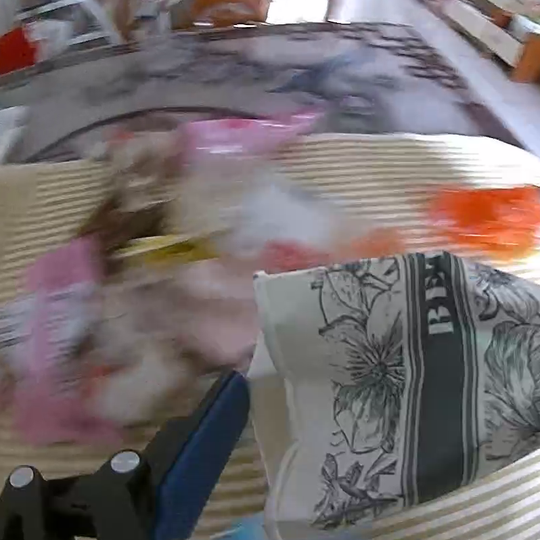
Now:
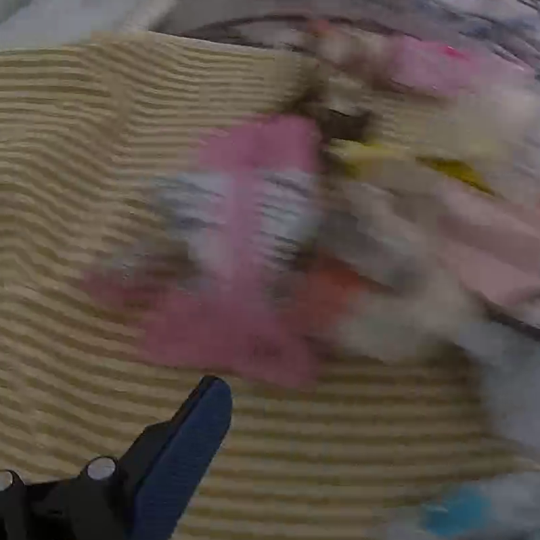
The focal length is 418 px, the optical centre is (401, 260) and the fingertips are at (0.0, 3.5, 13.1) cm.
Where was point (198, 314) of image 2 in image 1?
[31, 404]
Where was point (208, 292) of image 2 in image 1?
[30, 389]
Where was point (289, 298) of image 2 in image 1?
[74, 384]
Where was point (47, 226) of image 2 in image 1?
out of view
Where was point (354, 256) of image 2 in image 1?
[98, 347]
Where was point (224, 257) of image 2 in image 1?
[31, 361]
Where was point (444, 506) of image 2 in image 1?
[230, 533]
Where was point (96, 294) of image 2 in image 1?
out of view
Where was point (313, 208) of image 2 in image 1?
[88, 311]
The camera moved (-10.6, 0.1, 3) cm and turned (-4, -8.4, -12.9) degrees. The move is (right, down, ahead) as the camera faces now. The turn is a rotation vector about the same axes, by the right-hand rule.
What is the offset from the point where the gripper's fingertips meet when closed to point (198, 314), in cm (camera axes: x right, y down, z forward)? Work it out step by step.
Match in image 1: (31, 404)
Lens distortion: too large to triangulate
Depth by eye ≈ 14.3 cm
Right of the camera ≈ -7.6 cm
Down from the camera ≈ 2.0 cm
Offset = (right, down, depth) − fingertips = (-7.6, 2.0, 14.3) − (0.0, 3.5, 13.1) = (-7.6, -1.5, 1.2) cm
Would closing now pinch that exact spot? no
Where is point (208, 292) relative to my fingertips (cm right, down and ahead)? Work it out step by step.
Match in image 1: (30, 389)
Lens distortion: too large to triangulate
Depth by eye ≈ 13.9 cm
Right of the camera ≈ -7.0 cm
Down from the camera ≈ 1.2 cm
Offset = (right, down, depth) − fingertips = (-7.0, 1.2, 13.9) − (0.0, 3.5, 13.1) = (-7.0, -2.3, 0.8) cm
Would closing now pinch that exact spot? no
